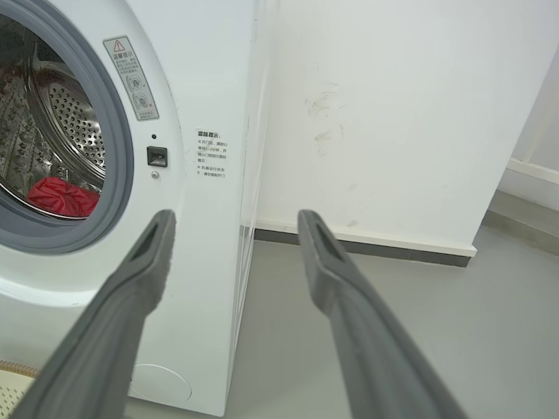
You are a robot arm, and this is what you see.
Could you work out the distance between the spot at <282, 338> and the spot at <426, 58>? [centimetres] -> 74.5
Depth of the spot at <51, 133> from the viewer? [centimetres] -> 71.0
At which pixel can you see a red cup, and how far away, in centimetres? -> not in this picture
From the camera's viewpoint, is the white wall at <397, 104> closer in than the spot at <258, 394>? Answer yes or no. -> no
